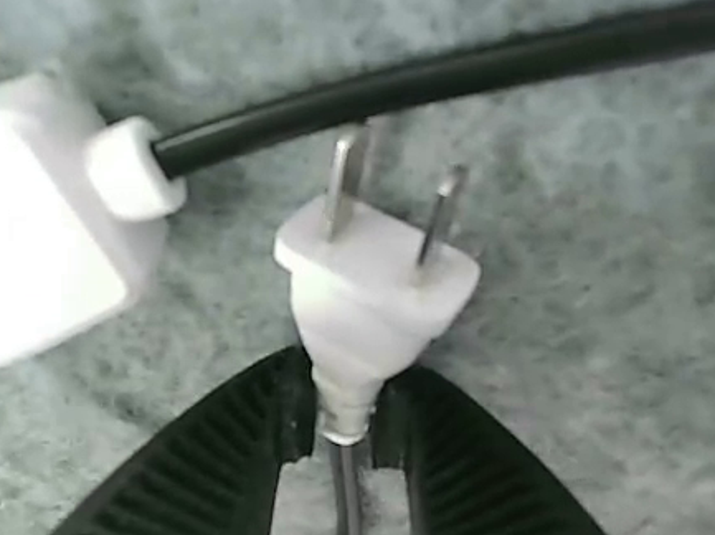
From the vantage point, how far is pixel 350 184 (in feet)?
0.31

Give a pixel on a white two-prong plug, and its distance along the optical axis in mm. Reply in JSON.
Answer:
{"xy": [375, 279], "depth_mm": 92}

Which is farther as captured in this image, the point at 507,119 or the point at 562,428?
the point at 562,428

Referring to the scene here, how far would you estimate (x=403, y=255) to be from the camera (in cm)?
9.4

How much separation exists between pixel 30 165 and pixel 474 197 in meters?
0.05

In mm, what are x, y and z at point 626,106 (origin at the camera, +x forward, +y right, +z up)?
(85, 31, 19)

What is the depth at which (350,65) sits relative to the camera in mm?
90

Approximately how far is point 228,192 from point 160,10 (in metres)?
0.03

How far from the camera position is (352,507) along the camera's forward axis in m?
0.14

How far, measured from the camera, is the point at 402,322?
9.3 centimetres

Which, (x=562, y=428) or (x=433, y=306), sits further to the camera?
(x=562, y=428)

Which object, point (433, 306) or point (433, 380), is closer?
point (433, 306)

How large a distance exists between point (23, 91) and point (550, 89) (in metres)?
0.06

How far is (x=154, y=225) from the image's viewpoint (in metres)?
0.10

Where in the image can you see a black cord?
(542, 50)

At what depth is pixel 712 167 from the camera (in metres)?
0.09

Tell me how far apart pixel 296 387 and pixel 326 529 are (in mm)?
52

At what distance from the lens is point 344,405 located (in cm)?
11.6

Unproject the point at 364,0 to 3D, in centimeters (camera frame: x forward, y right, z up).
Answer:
(8.5, 0.1, 3.1)
